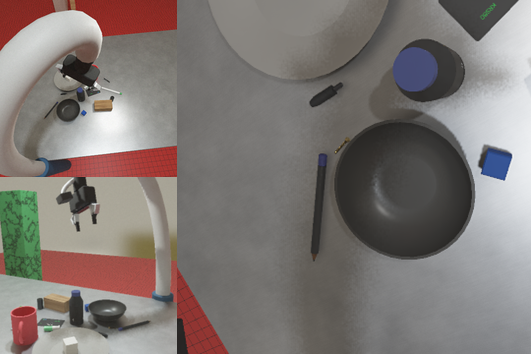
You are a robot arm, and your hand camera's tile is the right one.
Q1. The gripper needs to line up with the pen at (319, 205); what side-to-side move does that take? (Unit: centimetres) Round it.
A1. left 7 cm

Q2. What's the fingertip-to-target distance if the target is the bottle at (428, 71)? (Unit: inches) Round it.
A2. approximately 8 in

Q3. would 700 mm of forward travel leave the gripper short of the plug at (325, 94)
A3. no

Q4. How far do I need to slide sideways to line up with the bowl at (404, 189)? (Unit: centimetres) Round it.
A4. right 2 cm

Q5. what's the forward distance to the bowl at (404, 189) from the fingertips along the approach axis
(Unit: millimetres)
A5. approximately 318 mm

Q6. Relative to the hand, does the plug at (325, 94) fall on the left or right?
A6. left

